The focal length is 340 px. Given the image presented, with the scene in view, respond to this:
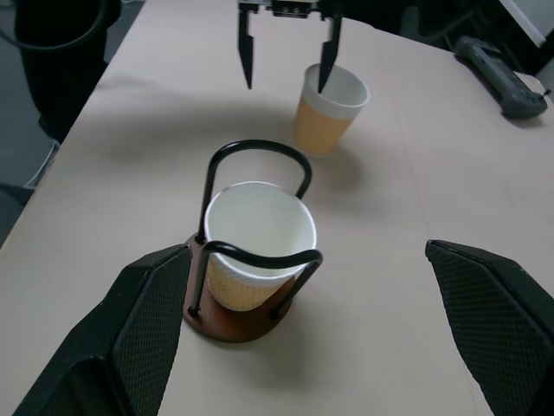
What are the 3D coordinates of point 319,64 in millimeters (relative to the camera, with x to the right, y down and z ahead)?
(48, -146, 345)

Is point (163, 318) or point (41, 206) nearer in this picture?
point (163, 318)

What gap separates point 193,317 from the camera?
0.255 meters

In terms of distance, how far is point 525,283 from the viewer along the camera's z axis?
70mm

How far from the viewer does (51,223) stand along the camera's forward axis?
275 millimetres

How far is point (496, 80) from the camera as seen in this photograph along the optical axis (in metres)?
0.634

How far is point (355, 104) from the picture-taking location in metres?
0.400

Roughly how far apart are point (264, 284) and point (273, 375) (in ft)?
0.296

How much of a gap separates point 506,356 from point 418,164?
1.402 ft

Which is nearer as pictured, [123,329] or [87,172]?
[123,329]

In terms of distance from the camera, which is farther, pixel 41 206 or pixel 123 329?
pixel 41 206

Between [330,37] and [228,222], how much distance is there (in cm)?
20.9

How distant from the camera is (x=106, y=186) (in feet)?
1.013

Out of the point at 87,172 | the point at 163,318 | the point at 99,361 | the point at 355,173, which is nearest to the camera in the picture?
the point at 99,361

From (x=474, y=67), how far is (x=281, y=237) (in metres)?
0.674

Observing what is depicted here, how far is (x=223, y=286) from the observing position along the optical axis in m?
0.229

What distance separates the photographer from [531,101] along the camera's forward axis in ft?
1.974

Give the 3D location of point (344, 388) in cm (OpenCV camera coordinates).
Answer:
(5.5, 13.9, 26.1)

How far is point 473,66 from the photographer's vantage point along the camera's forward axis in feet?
2.272

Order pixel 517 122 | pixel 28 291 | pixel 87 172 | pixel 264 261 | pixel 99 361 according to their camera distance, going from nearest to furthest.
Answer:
1. pixel 99 361
2. pixel 264 261
3. pixel 28 291
4. pixel 87 172
5. pixel 517 122

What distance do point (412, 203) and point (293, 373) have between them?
0.821ft

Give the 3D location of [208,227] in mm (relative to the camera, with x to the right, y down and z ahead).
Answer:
(-38, 11, 204)

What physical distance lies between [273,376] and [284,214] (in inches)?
4.78
